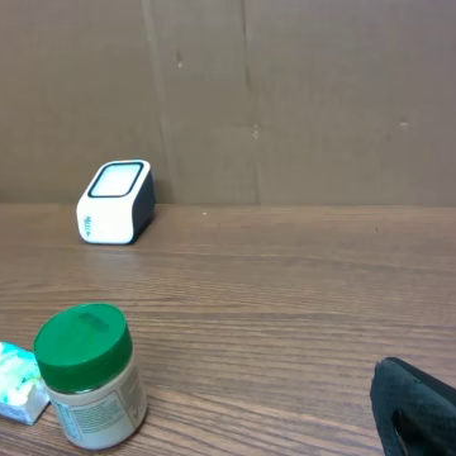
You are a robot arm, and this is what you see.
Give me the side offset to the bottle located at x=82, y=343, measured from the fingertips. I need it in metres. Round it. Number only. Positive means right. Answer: -0.06
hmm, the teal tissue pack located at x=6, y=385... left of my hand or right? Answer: left
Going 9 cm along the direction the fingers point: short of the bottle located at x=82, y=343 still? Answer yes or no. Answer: yes
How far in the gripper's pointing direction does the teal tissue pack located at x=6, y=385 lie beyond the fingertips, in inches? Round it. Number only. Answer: 7
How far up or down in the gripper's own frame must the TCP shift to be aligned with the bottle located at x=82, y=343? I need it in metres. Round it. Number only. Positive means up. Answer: -0.11
